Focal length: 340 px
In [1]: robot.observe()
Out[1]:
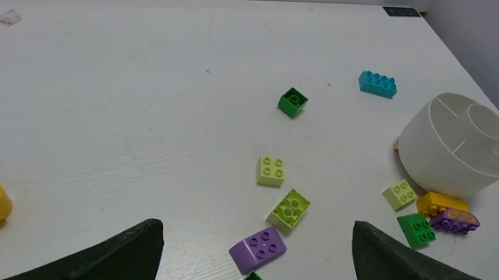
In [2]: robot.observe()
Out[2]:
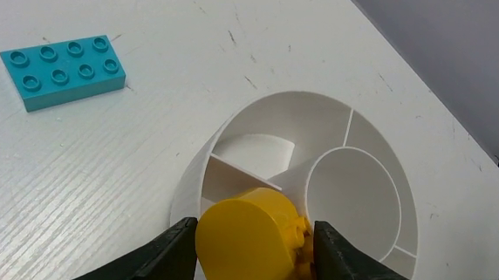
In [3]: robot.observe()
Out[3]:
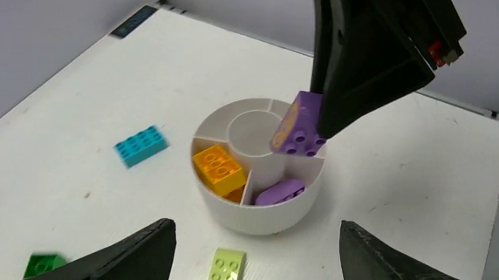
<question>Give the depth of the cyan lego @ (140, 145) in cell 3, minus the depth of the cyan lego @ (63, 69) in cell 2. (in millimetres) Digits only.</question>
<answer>257</answer>
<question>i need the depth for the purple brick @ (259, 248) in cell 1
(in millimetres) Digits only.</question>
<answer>385</answer>
